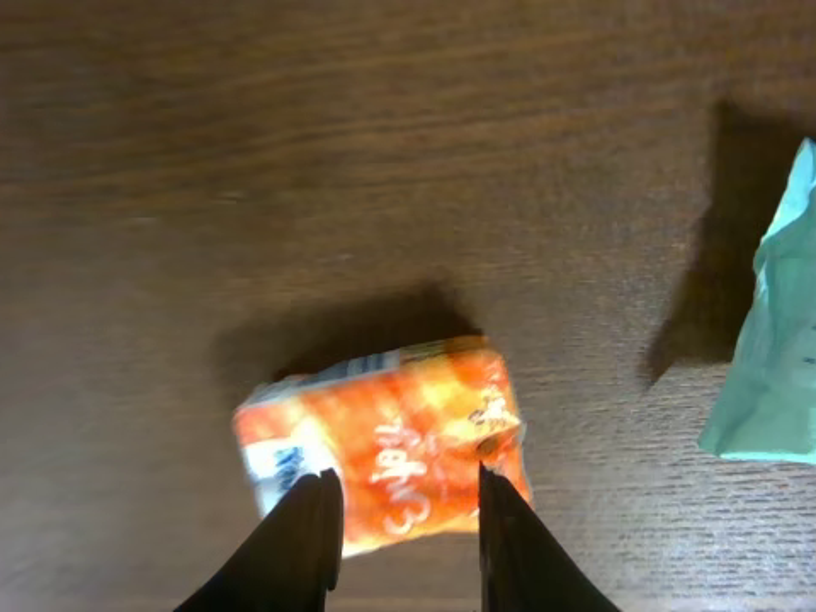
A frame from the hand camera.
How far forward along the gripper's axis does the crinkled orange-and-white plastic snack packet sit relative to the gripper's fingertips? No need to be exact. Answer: 5 cm.
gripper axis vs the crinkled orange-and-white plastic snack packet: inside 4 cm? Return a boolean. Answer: True
